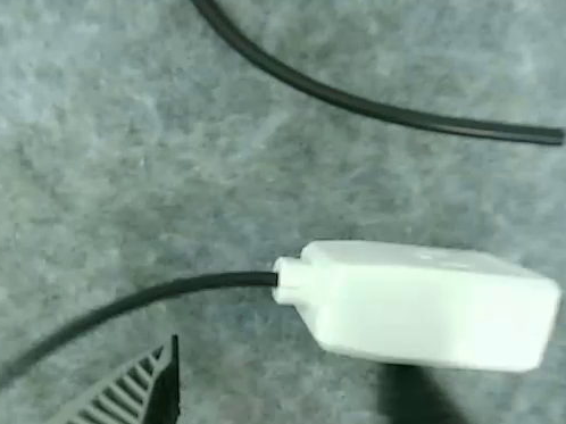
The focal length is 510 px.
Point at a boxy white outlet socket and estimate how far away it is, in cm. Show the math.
Pixel: (425, 304)
Endpoints: (273, 291), (554, 318)
Span in pixels = √((554 - 273)² + (318 - 291)²) = 282 px
True span ≈ 5.6 cm
Distance from the camera = focal length × true span / span in pixels = 510 × 5.6 / 282 = 10.1 cm
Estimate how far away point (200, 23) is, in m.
0.11
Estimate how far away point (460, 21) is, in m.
0.12
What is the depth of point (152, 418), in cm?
9.8
